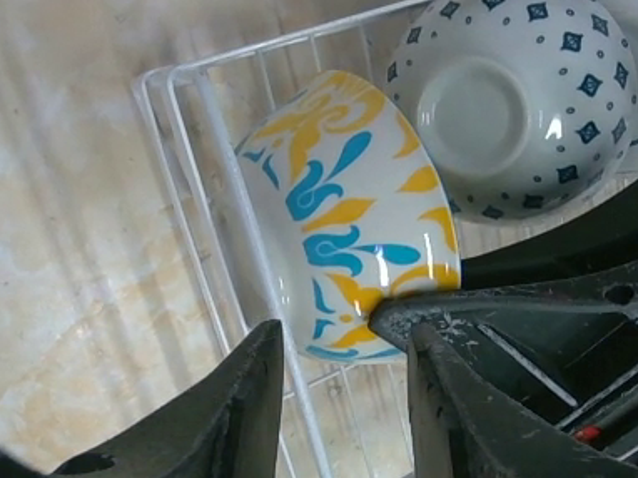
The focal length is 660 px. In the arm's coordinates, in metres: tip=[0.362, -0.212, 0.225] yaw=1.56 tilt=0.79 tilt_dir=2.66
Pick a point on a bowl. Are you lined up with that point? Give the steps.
Bowl: pixel (513, 81)
Going straight down, the gripper lands at: (260, 282)
Offset right in the picture ≈ 0.106 m
Offset up in the picture ≈ 0.067 m
Picture right, in the arm's axes = (cos(yaw), sin(yaw)) = (cos(1.56), sin(1.56)) = (0.011, 1.000)
Picture up, in the arm's axes = (-sin(yaw), cos(yaw)) = (-1.000, 0.011)
Move = offset right × picture right + offset up × picture up = 0.106 × (0.011, 1.000) + 0.067 × (-1.000, 0.011) = (-0.066, 0.107) m
Target = tip + move = (0.362, -0.212) + (-0.066, 0.107) = (0.296, -0.105) m
Length of the move = √((-0.066)² + 0.107²) = 0.126 m
Lined up (within 0.02 m)? 0.126 ≥ 0.02, so no
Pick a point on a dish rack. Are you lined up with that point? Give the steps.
Dish rack: pixel (227, 86)
Going straight down, the gripper lands at: (260, 282)
Offset right in the picture ≈ 0.025 m (measured parallel to the ground, though from here the point appears left of the landing spot)
Offset up in the picture ≈ 0.072 m
Picture right, in the arm's axes = (cos(yaw), sin(yaw)) = (cos(1.56), sin(1.56)) = (0.011, 1.000)
Picture up, in the arm's axes = (-sin(yaw), cos(yaw)) = (-1.000, 0.011)
Move = offset right × picture right + offset up × picture up = 0.025 × (0.011, 1.000) + 0.072 × (-1.000, 0.011) = (-0.072, 0.026) m
Target = tip + move = (0.362, -0.212) + (-0.072, 0.026) = (0.290, -0.186) m
Length of the move = √((-0.072)² + 0.026²) = 0.077 m
Lined up (within 0.02 m)? 0.077 ≥ 0.02, so no
